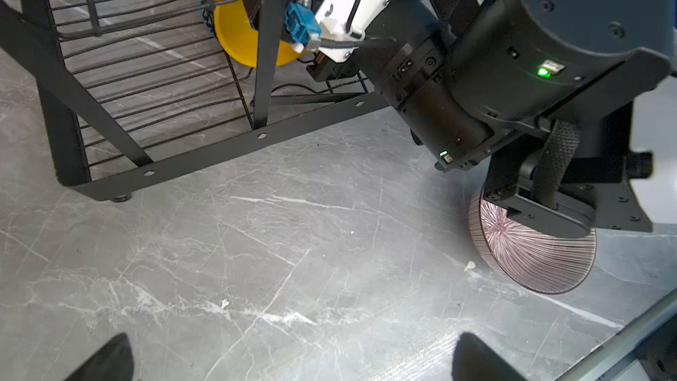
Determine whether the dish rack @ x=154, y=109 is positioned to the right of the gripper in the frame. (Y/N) N
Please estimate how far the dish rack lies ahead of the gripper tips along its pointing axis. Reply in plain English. 259 mm more.
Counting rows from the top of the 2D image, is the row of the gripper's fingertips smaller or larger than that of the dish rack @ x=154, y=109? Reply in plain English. The row number is larger for the gripper's fingertips.
